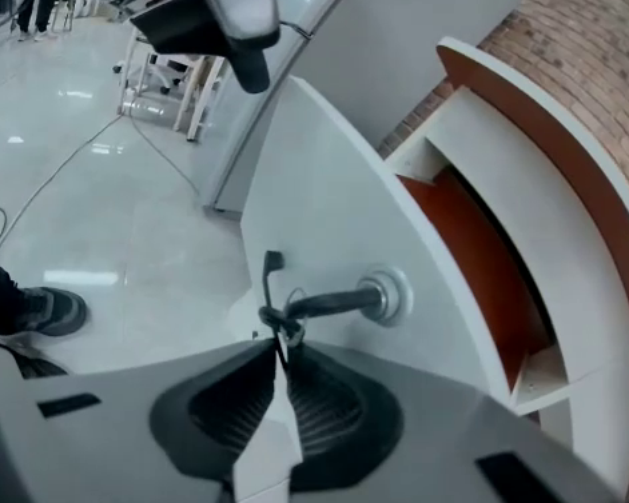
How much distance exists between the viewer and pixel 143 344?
0.405 m

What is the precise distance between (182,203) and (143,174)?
222 millimetres

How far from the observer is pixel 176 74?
93.7 cm

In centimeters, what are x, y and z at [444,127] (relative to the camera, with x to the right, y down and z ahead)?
(15.1, -13.6, 18.7)

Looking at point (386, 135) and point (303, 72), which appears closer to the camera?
point (303, 72)

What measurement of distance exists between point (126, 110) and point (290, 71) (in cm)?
102.2

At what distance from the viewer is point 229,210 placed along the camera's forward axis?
0.774 m

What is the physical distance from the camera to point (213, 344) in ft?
1.726

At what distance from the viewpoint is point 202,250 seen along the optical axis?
0.645 metres

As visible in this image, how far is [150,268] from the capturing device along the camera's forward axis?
0.502m

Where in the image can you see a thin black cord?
(270,299)

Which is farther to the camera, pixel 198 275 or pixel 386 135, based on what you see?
pixel 386 135

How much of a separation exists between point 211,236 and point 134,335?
426 millimetres

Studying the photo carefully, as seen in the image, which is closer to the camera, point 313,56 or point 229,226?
point 313,56

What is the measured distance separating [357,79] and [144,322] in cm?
93.0

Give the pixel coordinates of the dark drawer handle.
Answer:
[342,299]

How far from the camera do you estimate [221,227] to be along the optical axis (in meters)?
0.734

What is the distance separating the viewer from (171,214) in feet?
2.037

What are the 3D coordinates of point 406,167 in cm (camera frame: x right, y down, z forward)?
(11.6, -10.1, 22.8)
